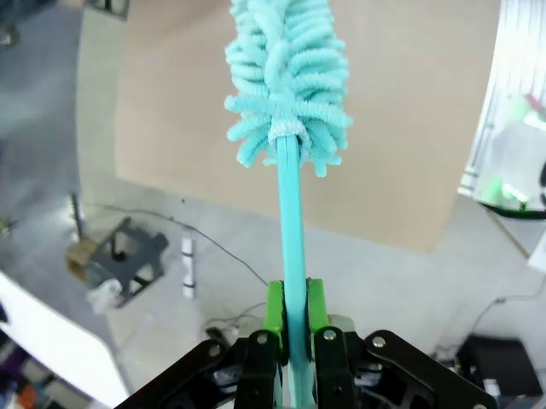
The camera's distance to the surface at (x=159, y=164) comes out to 52.0 centimeters.
The surface at (x=171, y=381) appears at a camera distance of 8.5 centimeters.
Depth comparison of the surface at (x=374, y=301) and the surface at (x=430, y=365): the farther is the surface at (x=374, y=301).
Of the two, the surface at (x=358, y=220) and the surface at (x=368, y=267), the one nearest the camera is the surface at (x=358, y=220).
Along the camera's viewing axis, the surface at (x=153, y=370) is 240.2 centimeters out.
